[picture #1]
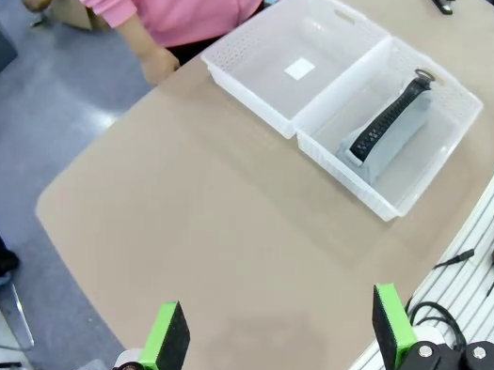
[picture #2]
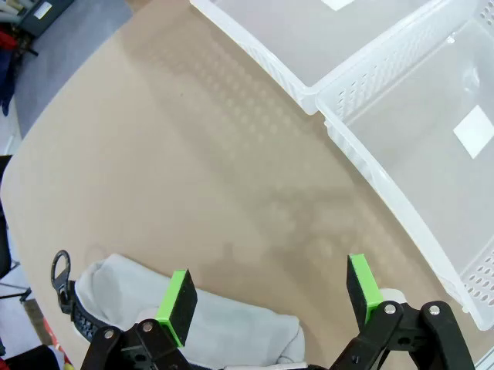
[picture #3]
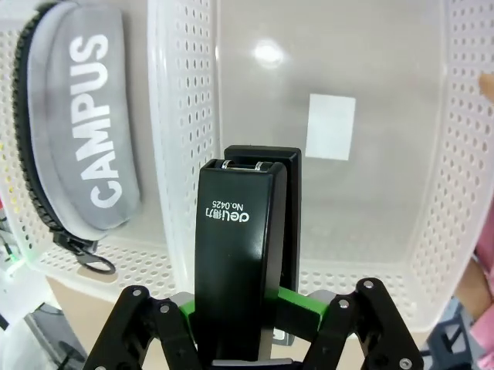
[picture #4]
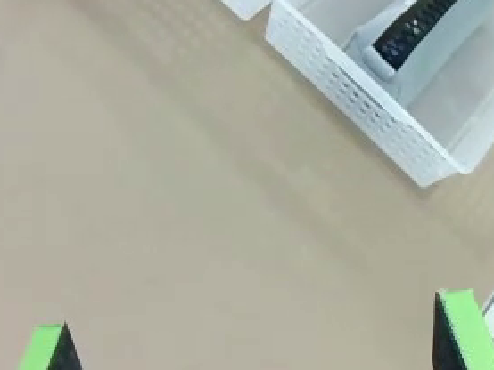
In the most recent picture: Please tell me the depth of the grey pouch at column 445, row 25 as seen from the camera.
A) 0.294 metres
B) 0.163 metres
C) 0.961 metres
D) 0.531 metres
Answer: D
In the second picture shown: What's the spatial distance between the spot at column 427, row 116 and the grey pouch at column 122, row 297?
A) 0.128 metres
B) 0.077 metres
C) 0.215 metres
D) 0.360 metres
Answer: D
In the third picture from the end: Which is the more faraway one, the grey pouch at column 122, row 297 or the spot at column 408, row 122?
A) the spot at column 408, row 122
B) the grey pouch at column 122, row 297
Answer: B
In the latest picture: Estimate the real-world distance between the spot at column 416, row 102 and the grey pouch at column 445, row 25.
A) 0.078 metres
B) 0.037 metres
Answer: A
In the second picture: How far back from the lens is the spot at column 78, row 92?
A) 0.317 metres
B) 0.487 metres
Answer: A
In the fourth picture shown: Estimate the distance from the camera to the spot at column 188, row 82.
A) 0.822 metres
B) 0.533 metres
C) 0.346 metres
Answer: B
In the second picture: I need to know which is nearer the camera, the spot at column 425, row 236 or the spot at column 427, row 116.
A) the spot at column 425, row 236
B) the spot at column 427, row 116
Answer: A
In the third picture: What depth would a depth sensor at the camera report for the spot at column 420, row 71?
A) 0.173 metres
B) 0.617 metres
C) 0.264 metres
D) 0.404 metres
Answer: A
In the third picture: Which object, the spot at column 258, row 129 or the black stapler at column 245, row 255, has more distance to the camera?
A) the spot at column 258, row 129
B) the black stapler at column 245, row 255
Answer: A
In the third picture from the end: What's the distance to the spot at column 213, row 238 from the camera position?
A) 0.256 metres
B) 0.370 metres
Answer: A
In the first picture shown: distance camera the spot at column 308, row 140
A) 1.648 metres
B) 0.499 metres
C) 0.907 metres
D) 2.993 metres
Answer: B
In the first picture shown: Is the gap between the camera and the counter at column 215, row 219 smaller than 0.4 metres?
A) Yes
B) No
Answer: B
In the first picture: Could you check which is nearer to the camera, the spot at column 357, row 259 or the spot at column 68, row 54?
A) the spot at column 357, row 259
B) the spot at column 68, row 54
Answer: A
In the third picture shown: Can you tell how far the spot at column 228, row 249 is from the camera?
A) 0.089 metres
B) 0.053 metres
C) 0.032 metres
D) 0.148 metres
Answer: A
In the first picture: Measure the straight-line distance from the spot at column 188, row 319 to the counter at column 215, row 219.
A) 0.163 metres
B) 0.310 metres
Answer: A
